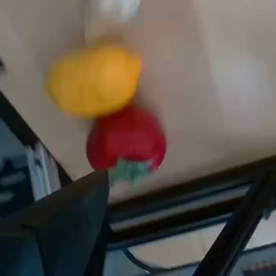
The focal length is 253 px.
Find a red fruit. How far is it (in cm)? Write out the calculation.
Position in the image: (125, 143)
Endpoints: (89, 162), (163, 131)
Size in the image = √((163 - 89)² + (162 - 131)²) = 80 px
Real size ≈ 6.8 cm
Distance from the camera = focal length × real size / size in the image = 253 × 6.8 / 80 = 21.5 cm
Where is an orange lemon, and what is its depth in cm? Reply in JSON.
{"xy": [95, 78], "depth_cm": 17.9}
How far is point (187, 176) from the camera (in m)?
0.294
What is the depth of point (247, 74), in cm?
22.9
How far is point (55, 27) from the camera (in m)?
0.197
